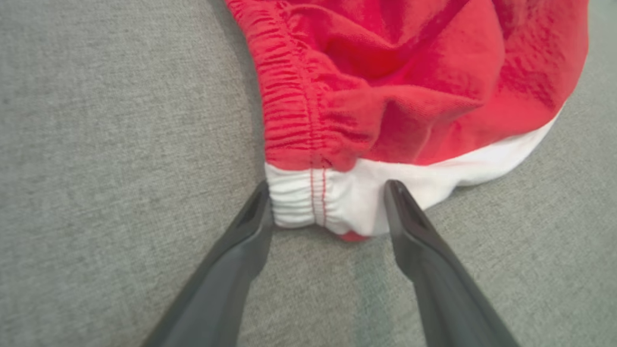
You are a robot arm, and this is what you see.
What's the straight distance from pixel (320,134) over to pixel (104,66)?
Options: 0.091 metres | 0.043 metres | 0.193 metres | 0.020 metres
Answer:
0.091 metres
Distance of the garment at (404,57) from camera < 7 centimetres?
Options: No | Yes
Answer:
No
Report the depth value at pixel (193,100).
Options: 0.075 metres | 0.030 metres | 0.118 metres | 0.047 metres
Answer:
0.118 metres
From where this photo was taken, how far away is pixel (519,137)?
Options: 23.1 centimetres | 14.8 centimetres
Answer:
14.8 centimetres
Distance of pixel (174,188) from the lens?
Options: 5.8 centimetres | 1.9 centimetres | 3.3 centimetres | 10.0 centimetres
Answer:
10.0 centimetres
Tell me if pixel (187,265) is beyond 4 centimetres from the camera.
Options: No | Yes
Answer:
Yes
